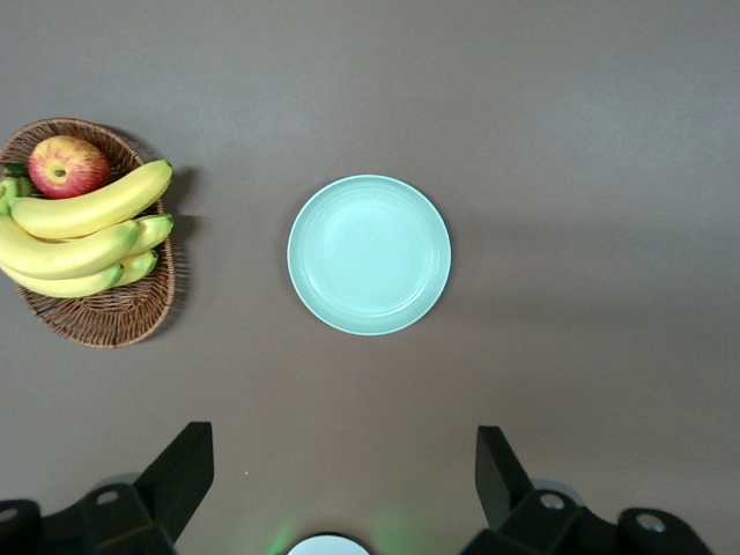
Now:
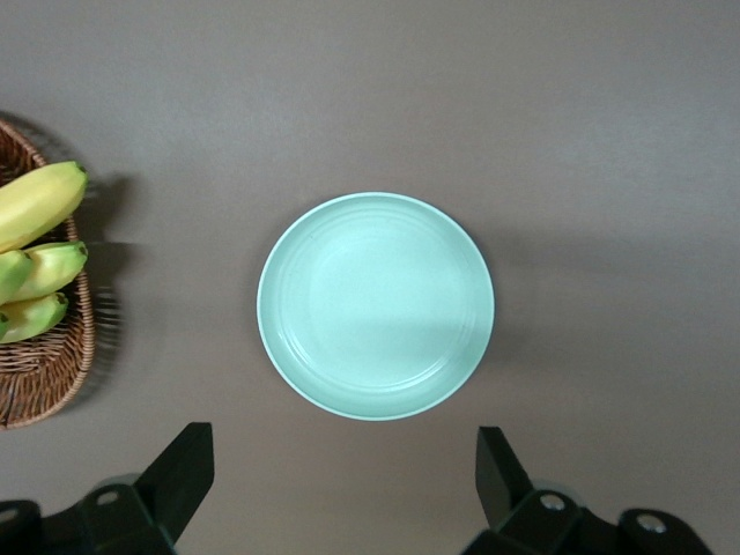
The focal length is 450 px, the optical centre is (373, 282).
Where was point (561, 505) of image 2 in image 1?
on the gripper
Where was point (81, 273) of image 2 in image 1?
[167, 236]
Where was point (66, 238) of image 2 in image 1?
[157, 212]
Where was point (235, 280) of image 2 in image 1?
[270, 240]
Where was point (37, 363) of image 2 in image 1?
[132, 303]
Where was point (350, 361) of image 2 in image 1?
[353, 295]
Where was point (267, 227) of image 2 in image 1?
[292, 201]
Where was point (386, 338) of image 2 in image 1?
[378, 278]
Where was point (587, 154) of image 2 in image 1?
[514, 144]
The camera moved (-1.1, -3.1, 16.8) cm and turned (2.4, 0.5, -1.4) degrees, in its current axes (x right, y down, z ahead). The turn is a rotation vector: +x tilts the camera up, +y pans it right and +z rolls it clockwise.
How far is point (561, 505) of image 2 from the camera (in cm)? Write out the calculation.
In image 1: it moves with the camera, so can't triangulate
Estimated depth ≈ 10.2 cm
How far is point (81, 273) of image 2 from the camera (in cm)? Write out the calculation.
In image 1: (167, 236)
Lens distortion: small
Corrected for the turn = (167, 236) rotated by (-2.4, -0.5, 1.4) degrees = (164, 250)
Disparity in x = 164 − 81 = 83 px
Pixels from centre = 164 − 373 = -209 px
Depth = (focal length × move right − pixels from centre × move ahead) ÷ disparity = (450 × (-1.1) − (-209) × 16.8) ÷ 83 = (-495 − (-3511.2)) ÷ 83 = 3016.2 ÷ 83 = 36.3 cm
